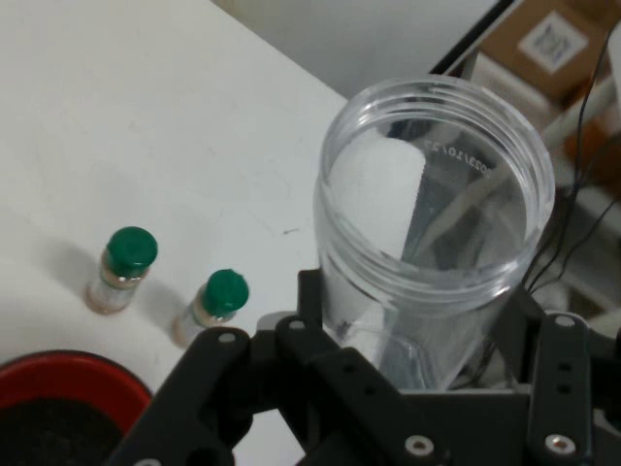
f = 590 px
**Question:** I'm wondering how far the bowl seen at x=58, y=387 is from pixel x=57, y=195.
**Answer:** I'd say 7.5 inches.

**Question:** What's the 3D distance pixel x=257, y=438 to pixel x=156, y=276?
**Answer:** Approximately 7.0 inches.

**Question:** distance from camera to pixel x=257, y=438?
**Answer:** Maybe 21.0 inches.

